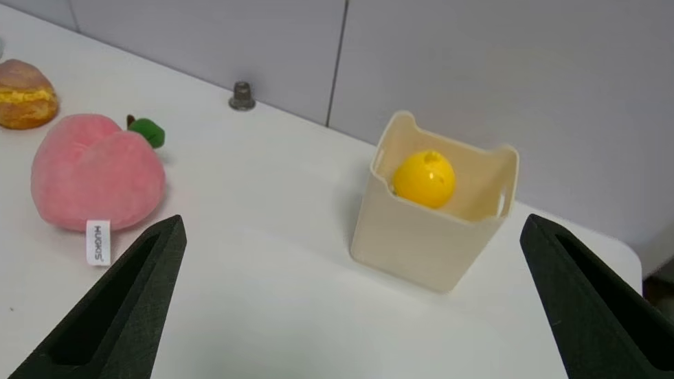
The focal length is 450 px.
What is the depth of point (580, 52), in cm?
39.7
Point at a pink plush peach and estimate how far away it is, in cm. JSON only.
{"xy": [97, 174], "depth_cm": 39.5}
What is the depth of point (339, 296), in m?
0.438
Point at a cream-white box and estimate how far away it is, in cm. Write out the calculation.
Location: (419, 250)
Edge pixels: (408, 281), (456, 141)
Apparent size = √((456 - 408)² + (281 - 141)²) = 148 px
True size ≈ 14.3 cm
Depth = focal length × true size / apparent size = 450 × 14.3 / 148 = 43.5 cm
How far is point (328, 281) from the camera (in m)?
0.447
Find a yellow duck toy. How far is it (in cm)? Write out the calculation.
Location: (424, 178)
Edge pixels: (398, 166), (455, 188)
Apparent size = √((455 - 398)² + (188 - 166)²) = 61 px
True size ≈ 5.4 cm
Depth = focal length × true size / apparent size = 450 × 5.4 / 61 = 39.8 cm
